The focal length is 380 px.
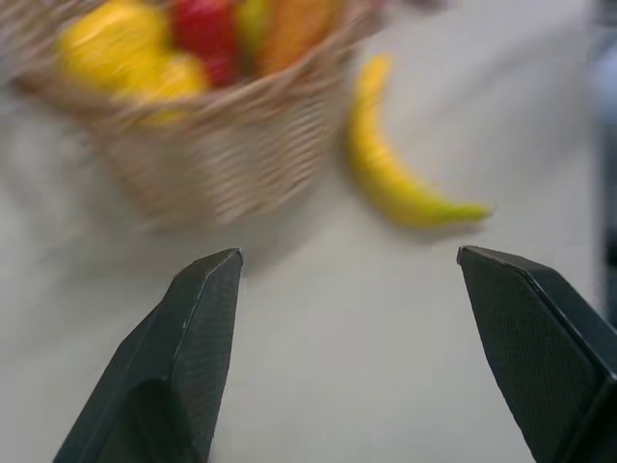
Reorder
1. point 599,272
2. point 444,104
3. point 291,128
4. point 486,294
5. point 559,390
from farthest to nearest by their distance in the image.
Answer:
1. point 444,104
2. point 599,272
3. point 291,128
4. point 486,294
5. point 559,390

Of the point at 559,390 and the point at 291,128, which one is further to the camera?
the point at 291,128

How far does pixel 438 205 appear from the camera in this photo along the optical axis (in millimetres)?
225

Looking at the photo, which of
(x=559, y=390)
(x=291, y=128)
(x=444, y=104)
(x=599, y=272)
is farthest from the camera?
(x=444, y=104)

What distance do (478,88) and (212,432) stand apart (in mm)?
317

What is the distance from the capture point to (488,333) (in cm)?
8.7

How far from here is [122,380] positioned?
0.188 ft

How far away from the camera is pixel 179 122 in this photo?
0.511ft

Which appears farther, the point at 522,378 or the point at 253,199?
the point at 253,199

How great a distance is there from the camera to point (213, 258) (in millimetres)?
86

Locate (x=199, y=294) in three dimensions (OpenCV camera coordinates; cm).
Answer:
(-2.0, 1.1, 6.9)

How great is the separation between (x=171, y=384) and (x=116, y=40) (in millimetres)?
251

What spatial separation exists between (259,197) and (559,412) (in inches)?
7.08

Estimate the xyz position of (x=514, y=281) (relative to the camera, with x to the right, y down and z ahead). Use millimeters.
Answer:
(41, 10, 75)

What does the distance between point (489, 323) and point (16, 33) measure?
0.801ft

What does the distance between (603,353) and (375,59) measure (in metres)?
0.280

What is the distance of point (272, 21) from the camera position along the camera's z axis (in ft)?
0.777

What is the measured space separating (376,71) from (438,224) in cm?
12.9

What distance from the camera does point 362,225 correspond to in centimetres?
24.2

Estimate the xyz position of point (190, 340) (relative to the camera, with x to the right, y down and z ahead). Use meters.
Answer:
(-0.020, 0.018, 0.064)

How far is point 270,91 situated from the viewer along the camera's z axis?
158mm

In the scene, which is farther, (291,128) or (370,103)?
(370,103)

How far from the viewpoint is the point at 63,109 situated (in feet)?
0.505
